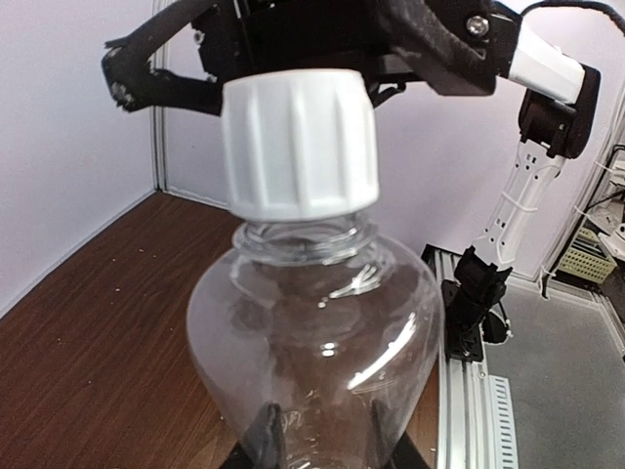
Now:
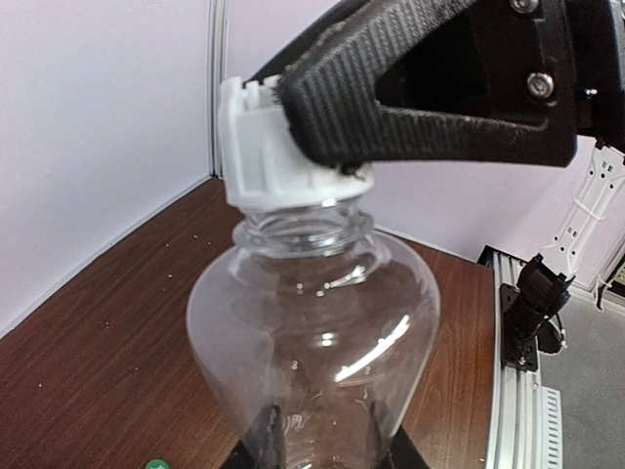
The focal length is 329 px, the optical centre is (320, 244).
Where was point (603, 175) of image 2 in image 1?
[527, 167]
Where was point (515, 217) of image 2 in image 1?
[453, 215]
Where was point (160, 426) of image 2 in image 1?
[116, 436]
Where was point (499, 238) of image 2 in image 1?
[439, 237]
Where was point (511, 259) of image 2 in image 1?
[452, 256]
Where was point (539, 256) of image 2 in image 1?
[472, 248]
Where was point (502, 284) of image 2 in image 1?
[444, 281]
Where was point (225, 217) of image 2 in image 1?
[169, 230]
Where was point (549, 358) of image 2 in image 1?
[494, 347]
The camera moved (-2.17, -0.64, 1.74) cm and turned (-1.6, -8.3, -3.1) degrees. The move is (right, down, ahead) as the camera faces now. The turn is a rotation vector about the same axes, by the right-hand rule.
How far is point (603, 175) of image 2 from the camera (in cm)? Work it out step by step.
In image 1: (527, 167)
Lens distortion: too large to triangulate
Estimated depth ≈ 31.3 cm
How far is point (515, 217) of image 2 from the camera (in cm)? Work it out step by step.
In image 1: (453, 215)
Lens distortion: too large to triangulate
Estimated depth ≈ 62.1 cm
